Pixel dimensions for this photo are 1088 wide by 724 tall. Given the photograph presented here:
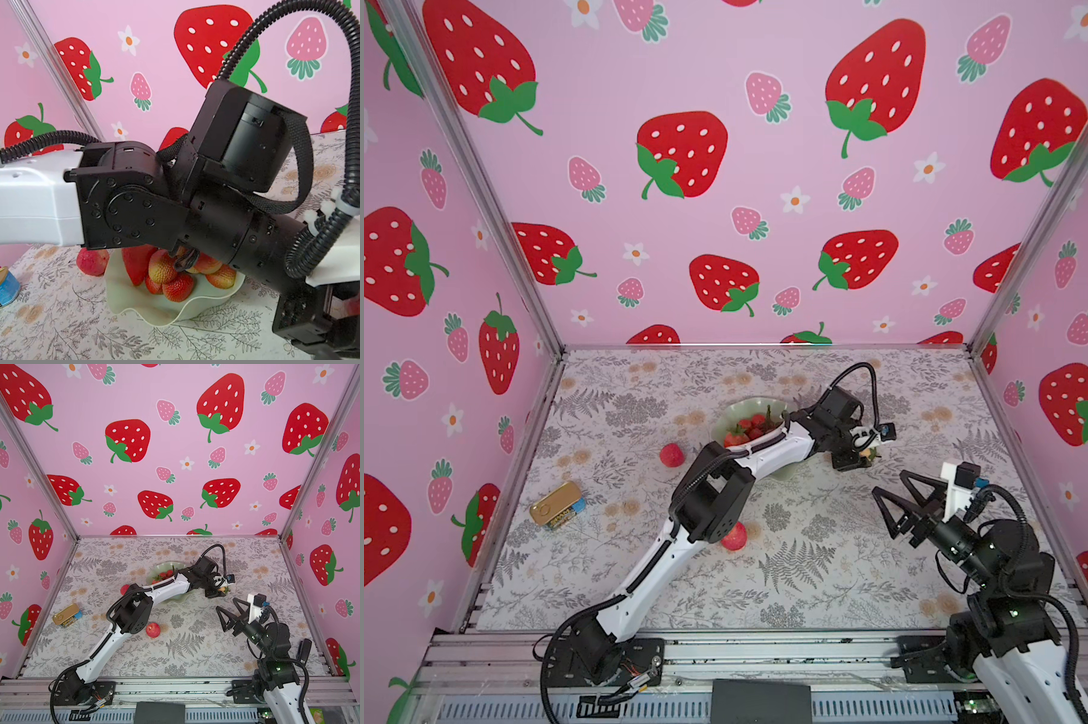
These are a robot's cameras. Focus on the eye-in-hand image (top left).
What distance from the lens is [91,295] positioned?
1.652 ft

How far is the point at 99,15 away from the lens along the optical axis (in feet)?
2.501

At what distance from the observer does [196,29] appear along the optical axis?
654 mm

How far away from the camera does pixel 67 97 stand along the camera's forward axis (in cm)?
94.0

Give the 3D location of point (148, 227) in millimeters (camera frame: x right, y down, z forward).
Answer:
(-23, 31, 219)

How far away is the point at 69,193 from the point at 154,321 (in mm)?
180

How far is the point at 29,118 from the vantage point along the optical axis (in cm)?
85.9

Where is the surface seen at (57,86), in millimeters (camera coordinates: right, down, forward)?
(-373, -261, 929)

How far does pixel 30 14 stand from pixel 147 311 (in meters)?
0.856

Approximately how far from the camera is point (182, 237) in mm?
227

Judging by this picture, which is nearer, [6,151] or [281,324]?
[6,151]

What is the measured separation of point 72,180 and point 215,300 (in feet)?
0.779

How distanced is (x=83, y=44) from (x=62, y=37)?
0.078m

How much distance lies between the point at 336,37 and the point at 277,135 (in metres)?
0.421

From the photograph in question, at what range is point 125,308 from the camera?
1.210ft

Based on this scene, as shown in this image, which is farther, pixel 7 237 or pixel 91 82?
pixel 91 82

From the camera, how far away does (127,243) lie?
223 mm

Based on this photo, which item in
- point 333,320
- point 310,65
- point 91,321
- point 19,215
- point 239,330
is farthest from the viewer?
point 310,65

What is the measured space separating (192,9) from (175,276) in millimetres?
497

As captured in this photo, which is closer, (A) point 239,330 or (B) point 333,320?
(B) point 333,320

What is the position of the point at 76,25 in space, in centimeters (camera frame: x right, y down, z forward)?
(-27.6, -37.8, 81.6)

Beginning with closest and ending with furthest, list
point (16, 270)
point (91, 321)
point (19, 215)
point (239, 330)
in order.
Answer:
point (19, 215)
point (239, 330)
point (91, 321)
point (16, 270)

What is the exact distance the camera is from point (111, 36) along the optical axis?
2.547 feet
